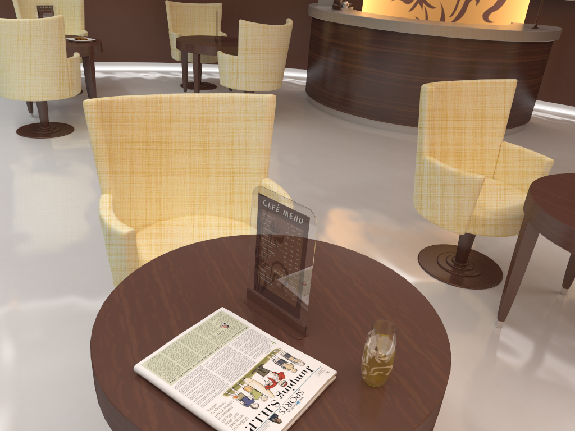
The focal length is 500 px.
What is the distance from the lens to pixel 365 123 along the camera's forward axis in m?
5.43

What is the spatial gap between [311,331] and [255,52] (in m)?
4.03

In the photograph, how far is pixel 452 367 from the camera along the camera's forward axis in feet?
6.98

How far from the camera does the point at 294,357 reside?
1.11 metres

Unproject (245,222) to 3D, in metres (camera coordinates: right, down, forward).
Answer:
(-0.18, 0.03, 2.19)

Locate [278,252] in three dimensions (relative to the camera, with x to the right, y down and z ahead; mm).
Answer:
(-22, 89, 1186)

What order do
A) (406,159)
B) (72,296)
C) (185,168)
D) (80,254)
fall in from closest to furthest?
(185,168)
(72,296)
(80,254)
(406,159)

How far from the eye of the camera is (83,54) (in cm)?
472

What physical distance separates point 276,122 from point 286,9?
9.38 ft

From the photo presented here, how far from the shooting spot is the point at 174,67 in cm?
751

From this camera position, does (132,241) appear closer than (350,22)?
Yes

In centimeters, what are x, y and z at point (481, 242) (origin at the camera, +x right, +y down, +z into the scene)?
(124, 17, 318)

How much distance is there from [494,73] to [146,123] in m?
4.13

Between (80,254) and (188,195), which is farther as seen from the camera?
(80,254)

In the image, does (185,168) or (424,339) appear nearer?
(424,339)

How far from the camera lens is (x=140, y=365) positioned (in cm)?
105

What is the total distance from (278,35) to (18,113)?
2.67 m

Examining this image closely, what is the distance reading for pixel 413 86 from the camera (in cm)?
503

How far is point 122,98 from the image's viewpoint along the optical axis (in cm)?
188

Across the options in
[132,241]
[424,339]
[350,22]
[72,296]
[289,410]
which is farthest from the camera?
[350,22]

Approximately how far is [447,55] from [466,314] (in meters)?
3.21

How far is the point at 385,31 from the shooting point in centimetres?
494

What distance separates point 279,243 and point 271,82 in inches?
162
